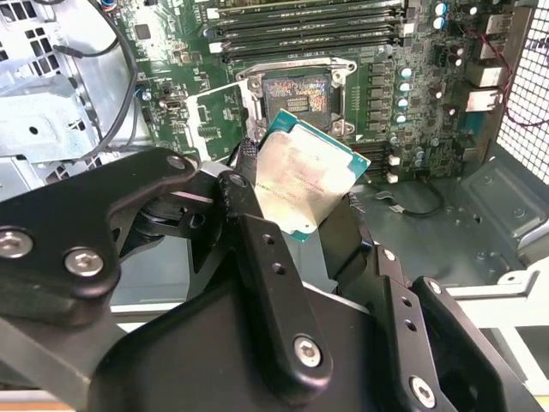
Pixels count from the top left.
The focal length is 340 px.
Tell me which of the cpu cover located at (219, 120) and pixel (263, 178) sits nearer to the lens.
pixel (263, 178)
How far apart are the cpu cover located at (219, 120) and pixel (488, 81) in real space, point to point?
22.5 cm
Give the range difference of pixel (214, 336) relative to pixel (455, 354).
-2.9 cm
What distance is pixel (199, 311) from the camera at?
6.8 cm
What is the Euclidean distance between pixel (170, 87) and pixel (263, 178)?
20.0 cm
